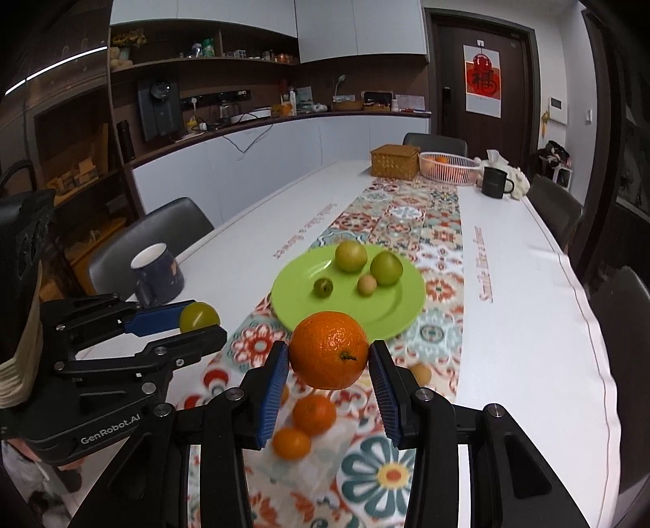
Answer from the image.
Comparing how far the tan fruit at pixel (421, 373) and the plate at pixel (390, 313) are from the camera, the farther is the plate.
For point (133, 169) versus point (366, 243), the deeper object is point (133, 169).
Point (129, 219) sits 900 millimeters from the camera.
